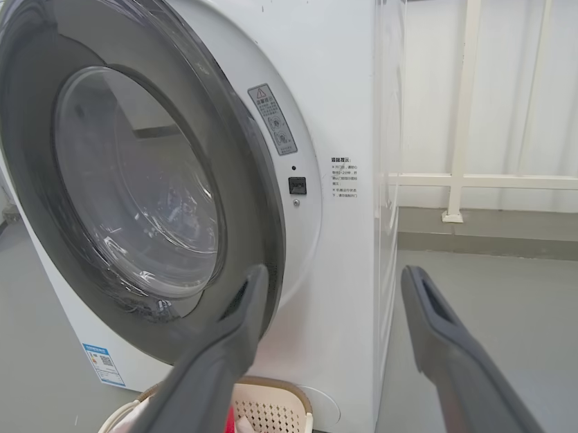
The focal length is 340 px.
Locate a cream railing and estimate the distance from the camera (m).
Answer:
(464, 109), 1.159 m

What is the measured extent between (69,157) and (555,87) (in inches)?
55.89

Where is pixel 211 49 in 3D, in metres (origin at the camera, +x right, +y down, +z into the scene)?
(-0.089, -0.192, 0.420)

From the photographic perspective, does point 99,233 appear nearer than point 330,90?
No

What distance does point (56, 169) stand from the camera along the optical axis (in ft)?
1.810

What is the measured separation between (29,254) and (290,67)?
1.790m

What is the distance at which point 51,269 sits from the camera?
664 millimetres

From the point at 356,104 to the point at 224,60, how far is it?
0.166 meters

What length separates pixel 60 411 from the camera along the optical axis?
2.453 ft

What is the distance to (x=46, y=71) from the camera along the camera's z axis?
18.24 inches

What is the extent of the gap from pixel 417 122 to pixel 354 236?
1.073 m

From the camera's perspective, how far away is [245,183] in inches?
13.41

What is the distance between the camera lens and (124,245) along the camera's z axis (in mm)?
598

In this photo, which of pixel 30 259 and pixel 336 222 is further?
pixel 30 259

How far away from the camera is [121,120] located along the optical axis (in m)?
0.522

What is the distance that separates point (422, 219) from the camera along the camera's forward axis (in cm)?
134.6

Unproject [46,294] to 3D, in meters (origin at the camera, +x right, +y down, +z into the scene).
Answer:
(-0.870, 0.282, 1.264)

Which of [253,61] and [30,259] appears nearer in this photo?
[253,61]
